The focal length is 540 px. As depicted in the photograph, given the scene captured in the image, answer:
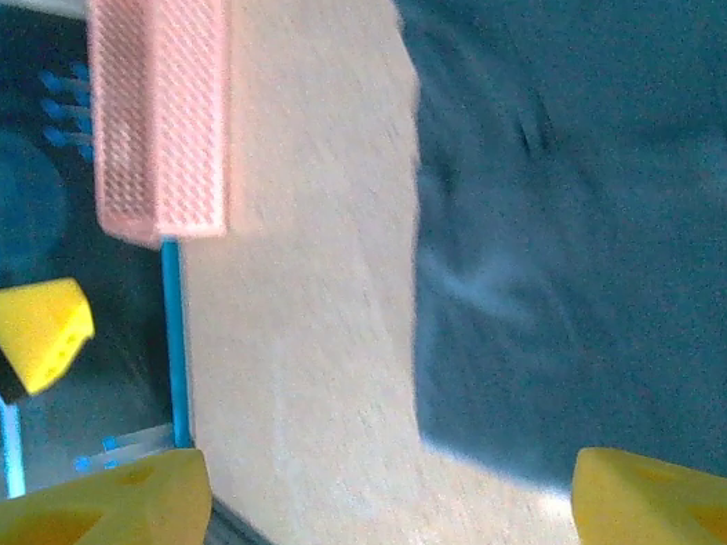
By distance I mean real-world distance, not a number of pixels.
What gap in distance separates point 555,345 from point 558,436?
0.165 feet

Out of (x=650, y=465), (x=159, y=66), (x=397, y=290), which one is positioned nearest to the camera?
(x=650, y=465)

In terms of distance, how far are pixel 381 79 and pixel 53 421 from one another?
2.219 ft

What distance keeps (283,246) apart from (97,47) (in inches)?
17.41

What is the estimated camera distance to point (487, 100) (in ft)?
1.066

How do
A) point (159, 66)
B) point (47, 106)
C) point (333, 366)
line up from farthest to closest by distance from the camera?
1. point (47, 106)
2. point (159, 66)
3. point (333, 366)

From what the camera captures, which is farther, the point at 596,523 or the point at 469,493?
the point at 469,493

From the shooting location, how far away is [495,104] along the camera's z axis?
1.054ft

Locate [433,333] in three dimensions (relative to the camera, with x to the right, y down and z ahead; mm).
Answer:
(49, 42, 371)

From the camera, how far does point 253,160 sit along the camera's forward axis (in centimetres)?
58.2

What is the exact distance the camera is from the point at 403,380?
42.4 cm

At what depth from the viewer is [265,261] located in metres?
0.578

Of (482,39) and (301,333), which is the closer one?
(482,39)

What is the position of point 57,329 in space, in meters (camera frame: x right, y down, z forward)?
(-0.157, 0.029, 0.280)

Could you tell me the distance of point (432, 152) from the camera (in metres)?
0.363

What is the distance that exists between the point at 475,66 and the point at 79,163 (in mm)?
649

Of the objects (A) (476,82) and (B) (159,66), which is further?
(B) (159,66)

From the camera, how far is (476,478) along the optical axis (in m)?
0.373

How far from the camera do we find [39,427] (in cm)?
75.9

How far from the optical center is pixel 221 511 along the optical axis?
72.1cm

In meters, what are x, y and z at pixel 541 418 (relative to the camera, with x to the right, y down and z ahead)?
(0.102, 0.083, 0.304)

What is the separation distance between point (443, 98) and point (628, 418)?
0.221m

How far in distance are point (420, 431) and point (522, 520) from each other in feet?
0.291
